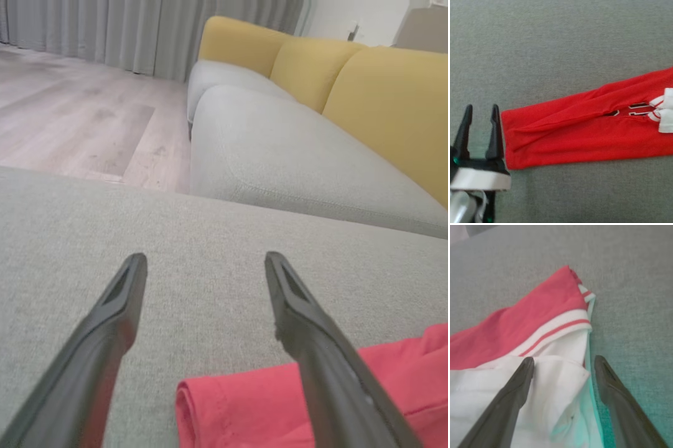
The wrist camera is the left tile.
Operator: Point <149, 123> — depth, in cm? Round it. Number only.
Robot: 186
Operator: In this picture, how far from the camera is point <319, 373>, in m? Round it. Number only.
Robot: 0.07
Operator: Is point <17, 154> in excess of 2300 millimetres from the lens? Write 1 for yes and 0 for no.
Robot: 0
